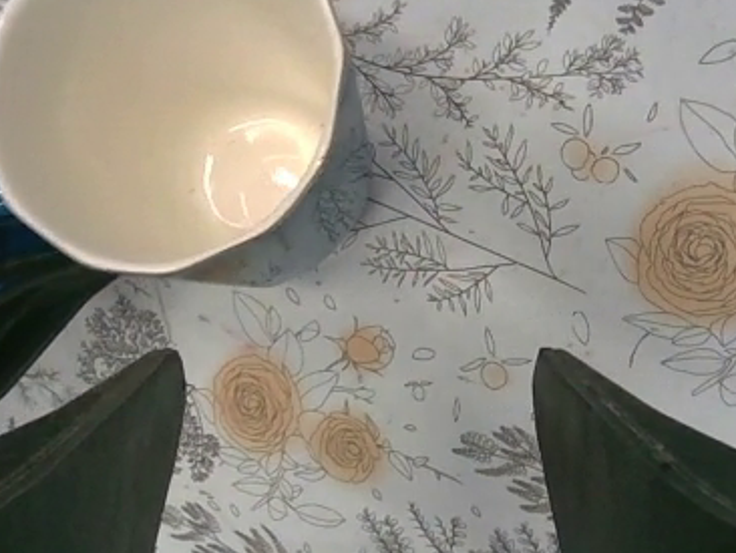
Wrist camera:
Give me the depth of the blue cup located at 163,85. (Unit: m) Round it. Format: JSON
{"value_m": 0.21}

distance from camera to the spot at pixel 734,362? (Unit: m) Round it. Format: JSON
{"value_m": 0.23}

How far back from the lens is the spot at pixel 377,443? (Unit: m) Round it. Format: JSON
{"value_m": 0.29}

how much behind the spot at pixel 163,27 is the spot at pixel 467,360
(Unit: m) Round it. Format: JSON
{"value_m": 0.07}

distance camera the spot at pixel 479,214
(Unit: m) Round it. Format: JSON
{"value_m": 0.26}

